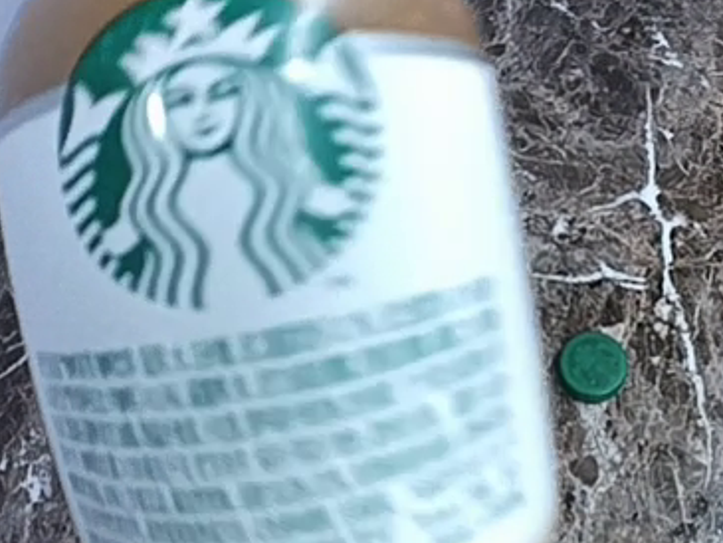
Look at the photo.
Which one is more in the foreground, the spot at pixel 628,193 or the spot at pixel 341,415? The spot at pixel 341,415 is closest.
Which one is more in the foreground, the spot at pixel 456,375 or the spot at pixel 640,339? The spot at pixel 456,375 is closest.
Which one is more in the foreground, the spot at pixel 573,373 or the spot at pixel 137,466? The spot at pixel 137,466 is closest.
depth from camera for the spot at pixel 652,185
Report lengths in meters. Depth: 0.421 meters.
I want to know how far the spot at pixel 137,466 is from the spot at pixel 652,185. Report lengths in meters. Roughly 0.422 meters in a straight line.
